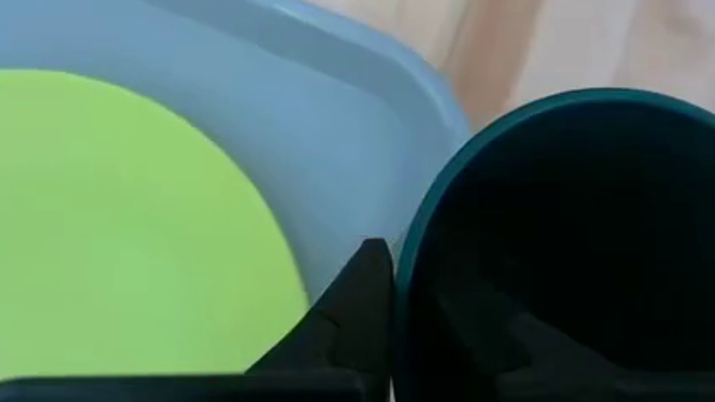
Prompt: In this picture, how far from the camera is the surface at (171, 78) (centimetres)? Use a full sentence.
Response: Looking through the camera, the surface at (171, 78) is about 25.6 cm away.

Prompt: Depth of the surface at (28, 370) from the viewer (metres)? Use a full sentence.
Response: Relative to the camera, the surface at (28, 370) sits at a depth of 0.236 m.

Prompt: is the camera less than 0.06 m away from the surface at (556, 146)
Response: no

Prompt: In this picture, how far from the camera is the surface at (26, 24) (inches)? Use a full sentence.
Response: Seen from the camera, the surface at (26, 24) lies at a depth of 10.0 in.

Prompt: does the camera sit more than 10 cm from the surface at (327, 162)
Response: yes

